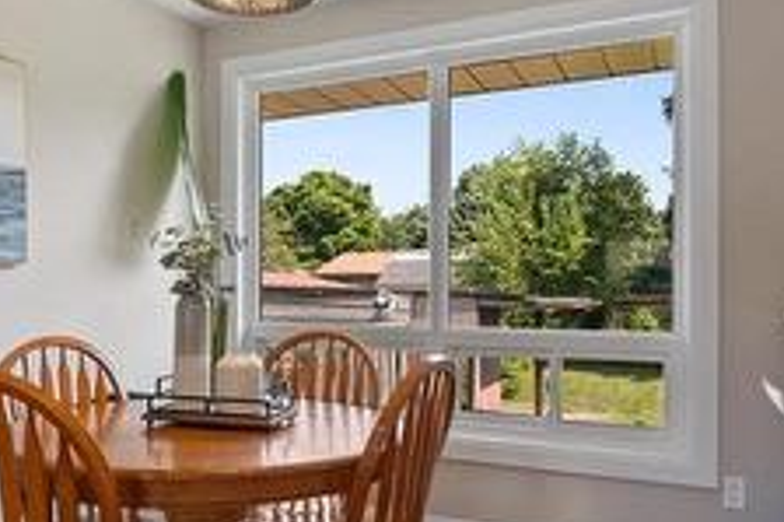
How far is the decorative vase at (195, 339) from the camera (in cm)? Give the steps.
Endpoints: (195, 294), (192, 396)
Physical span ≈ 26.9 cm
Apparent span = √((195 - 192)² + (396 - 294)²) = 102 px
Focal length ≈ 730 px
Depth = focal length × physical span / apparent span = 730 × 26.9 / 102 = 192.5 cm
